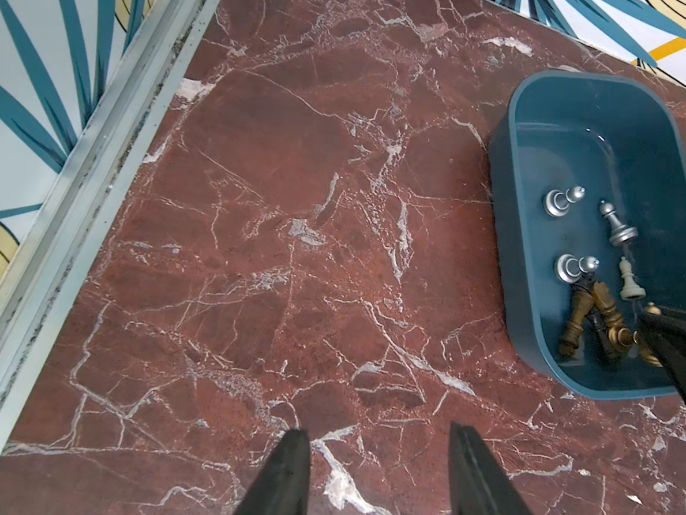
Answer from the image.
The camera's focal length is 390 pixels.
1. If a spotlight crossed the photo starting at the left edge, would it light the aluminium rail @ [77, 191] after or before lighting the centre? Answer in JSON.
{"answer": "before"}
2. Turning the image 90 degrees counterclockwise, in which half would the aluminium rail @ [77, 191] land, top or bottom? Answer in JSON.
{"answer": "bottom"}
